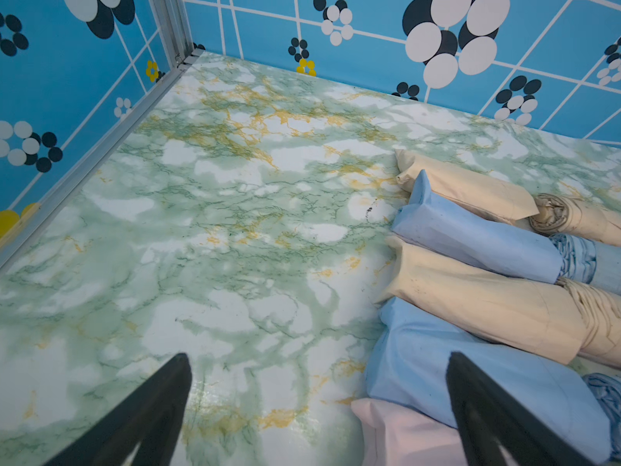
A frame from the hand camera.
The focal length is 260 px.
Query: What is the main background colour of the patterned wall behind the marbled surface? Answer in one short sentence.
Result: The wall is mainly bright blue.
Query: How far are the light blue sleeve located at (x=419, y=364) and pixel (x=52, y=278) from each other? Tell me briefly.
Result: Roughly 31.9 cm in a straight line.
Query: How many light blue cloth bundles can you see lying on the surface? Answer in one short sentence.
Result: There are two light blue bundles.
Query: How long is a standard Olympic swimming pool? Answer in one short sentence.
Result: A standard Olympic swimming pool is 50 metres long.
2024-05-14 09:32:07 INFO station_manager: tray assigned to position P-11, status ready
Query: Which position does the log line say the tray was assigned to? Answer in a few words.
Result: Position P-11
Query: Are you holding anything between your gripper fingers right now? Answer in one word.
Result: No
